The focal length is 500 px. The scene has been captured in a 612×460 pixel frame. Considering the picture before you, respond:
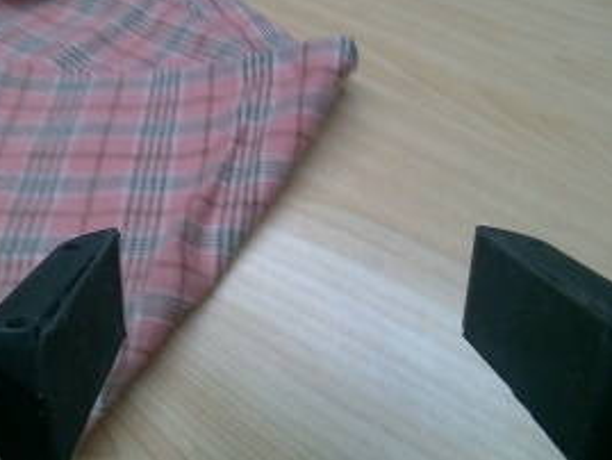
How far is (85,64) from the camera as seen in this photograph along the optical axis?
0.807 feet

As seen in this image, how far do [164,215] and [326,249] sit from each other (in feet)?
0.22

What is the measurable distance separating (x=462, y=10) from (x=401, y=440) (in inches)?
10.16

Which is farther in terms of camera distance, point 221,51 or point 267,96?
point 221,51

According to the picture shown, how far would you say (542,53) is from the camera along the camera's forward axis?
0.29 m

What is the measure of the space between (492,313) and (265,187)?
0.410ft

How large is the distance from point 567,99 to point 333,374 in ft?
0.65

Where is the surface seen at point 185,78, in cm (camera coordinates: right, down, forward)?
(-6.1, -7.7, 24.4)

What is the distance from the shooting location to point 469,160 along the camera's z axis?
0.24 m

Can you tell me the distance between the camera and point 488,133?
0.25 m

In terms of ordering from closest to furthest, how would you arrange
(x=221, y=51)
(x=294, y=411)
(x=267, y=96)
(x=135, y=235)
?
(x=294, y=411), (x=135, y=235), (x=267, y=96), (x=221, y=51)

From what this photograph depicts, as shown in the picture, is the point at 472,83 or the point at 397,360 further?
the point at 472,83

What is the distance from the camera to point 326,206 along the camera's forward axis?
215 millimetres

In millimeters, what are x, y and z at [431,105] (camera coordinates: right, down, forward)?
(62, -63, 258)

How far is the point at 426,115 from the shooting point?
0.25 metres

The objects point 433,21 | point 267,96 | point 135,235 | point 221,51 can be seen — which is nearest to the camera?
point 135,235

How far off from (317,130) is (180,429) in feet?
0.44

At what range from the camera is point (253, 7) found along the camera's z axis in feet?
0.97

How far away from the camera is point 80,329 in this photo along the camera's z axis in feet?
0.24

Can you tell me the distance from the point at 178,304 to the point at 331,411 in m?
0.06

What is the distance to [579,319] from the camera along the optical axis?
0.07 meters

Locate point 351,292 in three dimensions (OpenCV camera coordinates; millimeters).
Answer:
(17, 24, 192)

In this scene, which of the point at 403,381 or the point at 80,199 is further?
the point at 80,199
